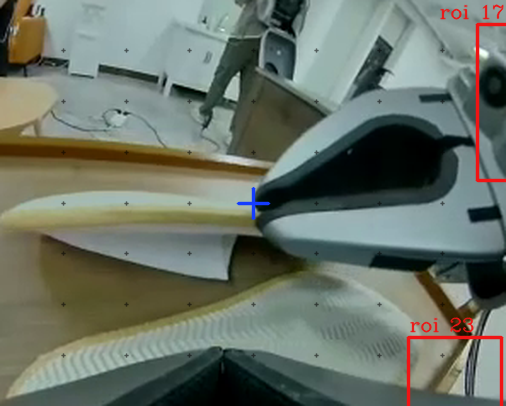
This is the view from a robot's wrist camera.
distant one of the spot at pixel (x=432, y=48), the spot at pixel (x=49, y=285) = The spot at pixel (x=432, y=48)
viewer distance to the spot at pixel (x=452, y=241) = 3.4 inches
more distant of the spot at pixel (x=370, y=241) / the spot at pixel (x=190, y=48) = The spot at pixel (x=190, y=48)
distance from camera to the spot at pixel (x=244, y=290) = 6.9 inches
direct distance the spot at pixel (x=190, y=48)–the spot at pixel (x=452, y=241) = 111.7 inches
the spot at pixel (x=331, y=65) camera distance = 148.6 inches
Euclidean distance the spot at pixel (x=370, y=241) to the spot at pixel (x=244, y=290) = 4.1 inches
